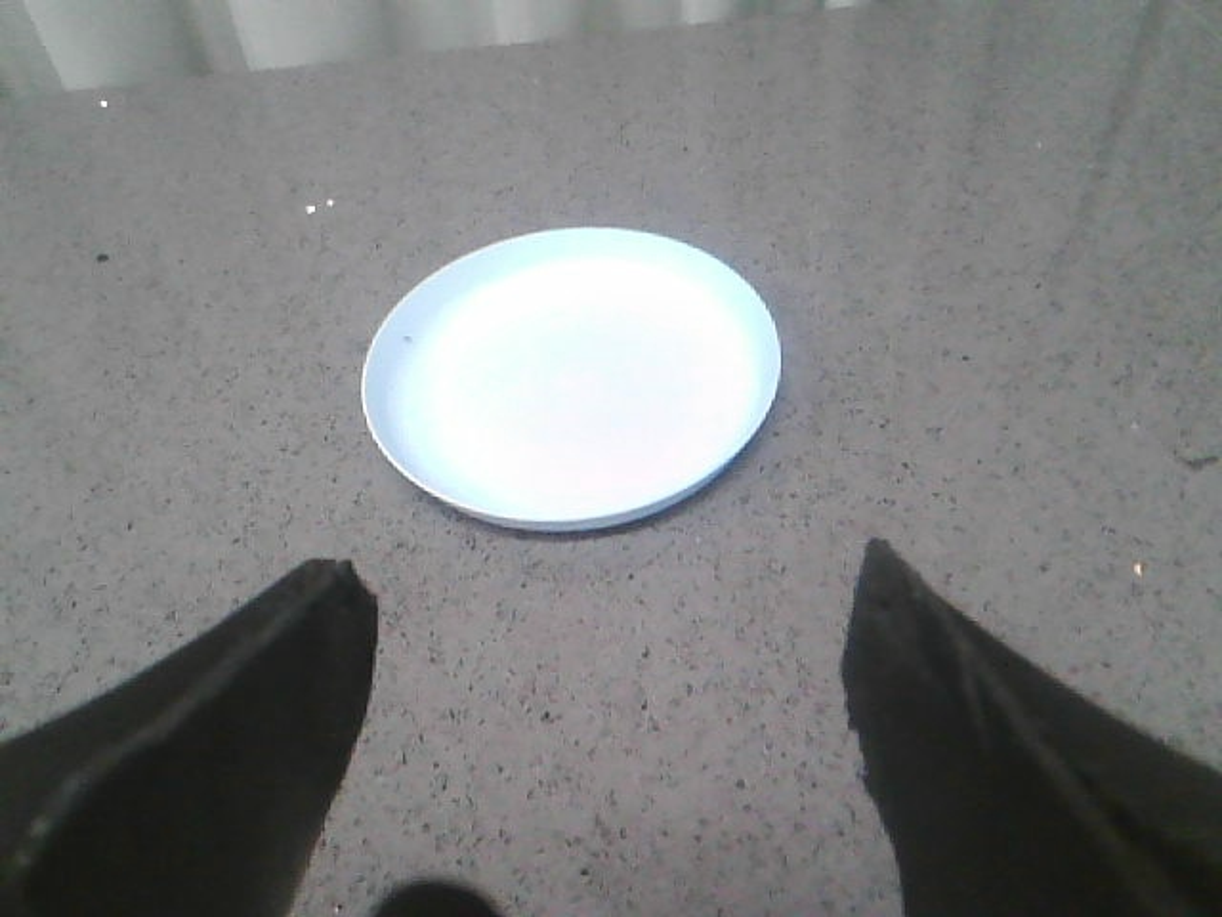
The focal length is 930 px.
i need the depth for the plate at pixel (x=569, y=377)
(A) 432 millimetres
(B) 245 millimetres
A
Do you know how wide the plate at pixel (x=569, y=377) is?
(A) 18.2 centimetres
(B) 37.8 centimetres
A
